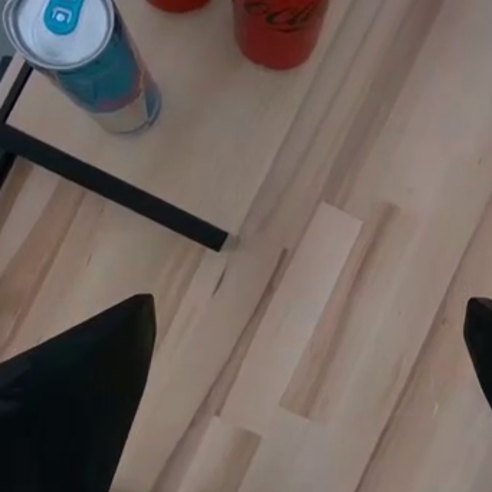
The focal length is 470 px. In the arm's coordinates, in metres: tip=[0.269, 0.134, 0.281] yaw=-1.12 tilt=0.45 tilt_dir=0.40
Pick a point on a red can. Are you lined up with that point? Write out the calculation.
Red can: at (279, 5)
Where the gripper would land: (286, 299)
Offset right in the picture ≈ -0.008 m
Offset up in the picture ≈ 0.169 m
Picture right, in the arm's axes = (cos(yaw), sin(yaw)) = (cos(-1.12), sin(-1.12)) = (0.436, -0.900)
Picture up, in the arm's axes = (-sin(yaw), cos(yaw)) = (0.900, 0.436)
Move = offset right × picture right + offset up × picture up = -0.008 × (0.436, -0.900) + 0.169 × (0.900, 0.436) = (0.149, 0.081) m
Target = tip + move = (0.269, 0.134) + (0.149, 0.081) = (0.418, 0.215) m
Length of the move = √(0.149² + 0.081²) = 0.170 m
Lined up (within 0.02 m)? 0.170 ≥ 0.02, so no
